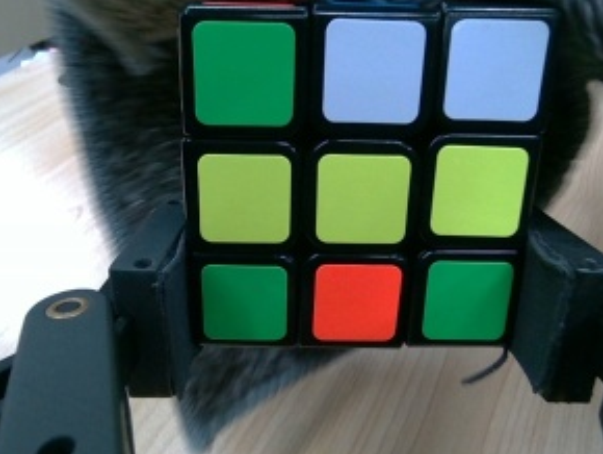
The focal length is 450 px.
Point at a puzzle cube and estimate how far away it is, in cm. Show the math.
Location: (358, 180)
Opposite edges: (184, 175), (535, 175)
Size in the image = 535 − 184 = 351 px
Real size ≈ 6.1 cm
Distance from the camera = focal length × real size / size in the image = 450 × 6.1 / 351 = 7.8 cm
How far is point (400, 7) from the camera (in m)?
0.070
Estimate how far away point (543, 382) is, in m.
0.075
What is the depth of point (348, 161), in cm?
7.8
